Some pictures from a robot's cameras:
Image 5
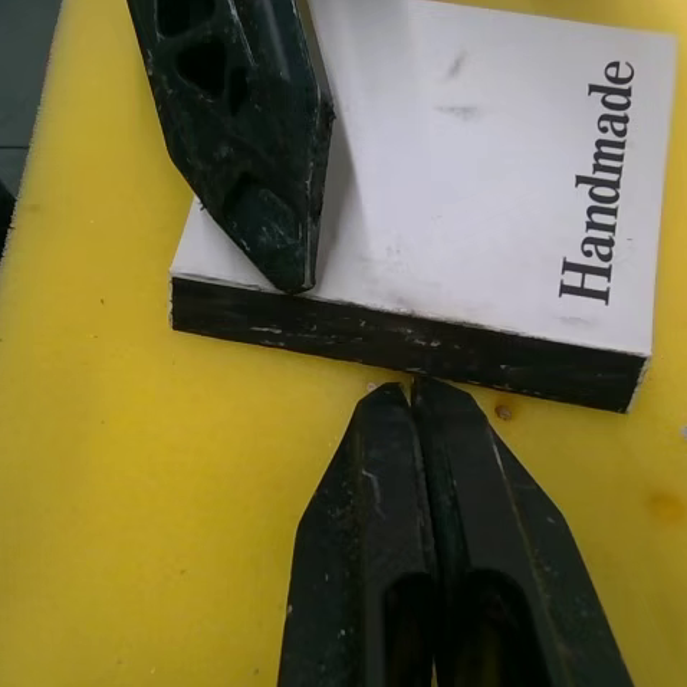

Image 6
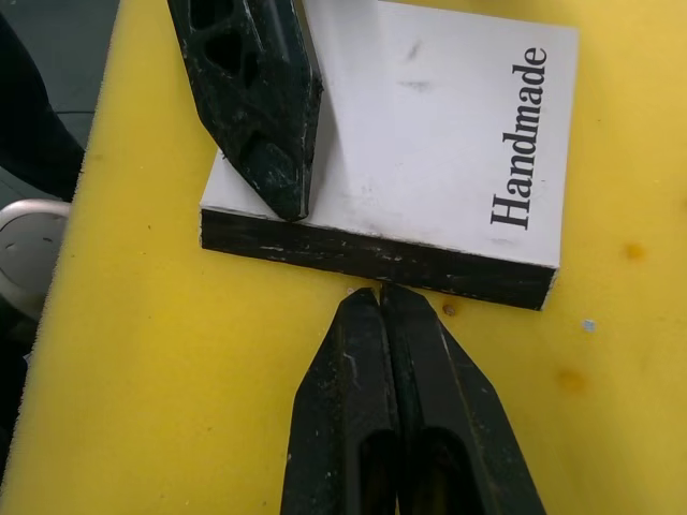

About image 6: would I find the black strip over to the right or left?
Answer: Right.
